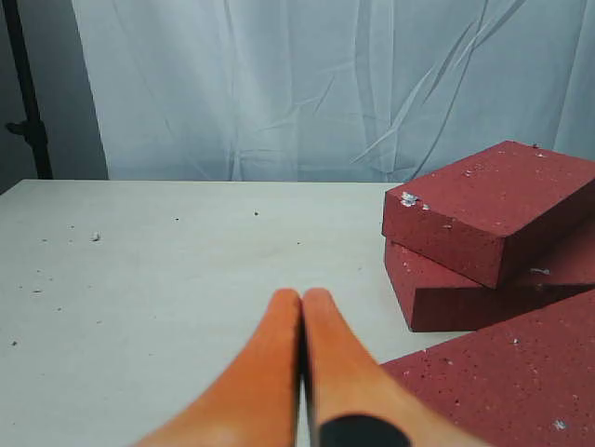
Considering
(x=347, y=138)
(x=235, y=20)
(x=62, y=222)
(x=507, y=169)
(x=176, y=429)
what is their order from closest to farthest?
(x=176, y=429) < (x=507, y=169) < (x=62, y=222) < (x=235, y=20) < (x=347, y=138)

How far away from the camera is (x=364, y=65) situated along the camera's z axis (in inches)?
26.91

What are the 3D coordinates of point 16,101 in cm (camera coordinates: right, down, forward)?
(-42.9, -15.6, 70.9)

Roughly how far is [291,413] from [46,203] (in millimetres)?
660

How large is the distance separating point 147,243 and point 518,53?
58.1 centimetres

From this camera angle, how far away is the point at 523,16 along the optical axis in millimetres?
653

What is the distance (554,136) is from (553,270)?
1.326ft

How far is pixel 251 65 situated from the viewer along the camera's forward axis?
26.98 inches

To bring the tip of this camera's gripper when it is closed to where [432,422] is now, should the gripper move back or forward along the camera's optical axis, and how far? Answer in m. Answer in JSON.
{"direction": "back", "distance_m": 0.057}

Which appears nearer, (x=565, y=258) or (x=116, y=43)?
(x=565, y=258)

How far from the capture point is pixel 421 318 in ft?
1.308

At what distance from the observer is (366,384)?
0.241ft

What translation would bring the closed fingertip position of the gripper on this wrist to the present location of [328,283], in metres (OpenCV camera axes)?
(0.031, 0.050, 0.346)

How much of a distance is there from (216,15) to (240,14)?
3.5 cm

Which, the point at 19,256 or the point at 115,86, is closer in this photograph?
the point at 19,256

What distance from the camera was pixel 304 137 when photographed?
0.731m

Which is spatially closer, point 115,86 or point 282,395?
point 282,395

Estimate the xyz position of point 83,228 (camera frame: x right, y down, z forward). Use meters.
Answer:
(-0.263, 0.032, 0.569)

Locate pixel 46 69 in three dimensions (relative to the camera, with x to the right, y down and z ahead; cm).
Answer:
(-37.5, -20.0, 69.6)

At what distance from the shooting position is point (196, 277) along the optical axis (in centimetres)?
47.5

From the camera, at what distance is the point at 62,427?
319mm

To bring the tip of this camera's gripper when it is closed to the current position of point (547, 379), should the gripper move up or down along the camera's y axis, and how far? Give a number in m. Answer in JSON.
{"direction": "down", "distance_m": 0.079}

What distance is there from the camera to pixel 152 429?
317 mm

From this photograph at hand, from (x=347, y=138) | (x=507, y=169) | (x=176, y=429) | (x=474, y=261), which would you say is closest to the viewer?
(x=176, y=429)

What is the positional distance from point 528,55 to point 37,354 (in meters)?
0.713

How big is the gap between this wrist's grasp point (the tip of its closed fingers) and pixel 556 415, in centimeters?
22.8

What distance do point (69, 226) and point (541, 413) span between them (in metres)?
0.531
